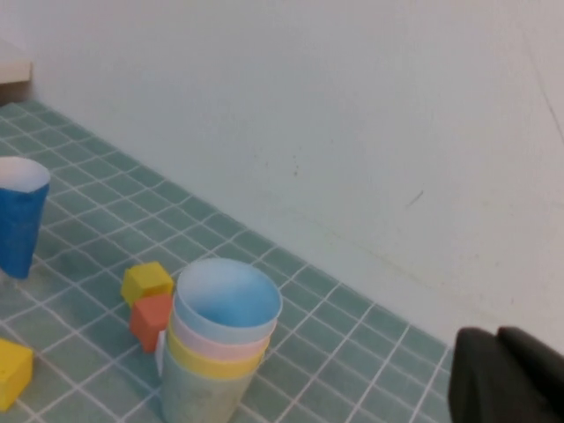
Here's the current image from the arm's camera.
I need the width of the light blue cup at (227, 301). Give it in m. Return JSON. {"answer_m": 0.073}
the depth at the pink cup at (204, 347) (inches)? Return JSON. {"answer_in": 14.2}
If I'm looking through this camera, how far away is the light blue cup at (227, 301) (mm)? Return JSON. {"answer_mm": 403}
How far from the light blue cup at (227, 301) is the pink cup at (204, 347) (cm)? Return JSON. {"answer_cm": 4.9}
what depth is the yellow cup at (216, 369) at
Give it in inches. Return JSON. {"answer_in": 14.7}
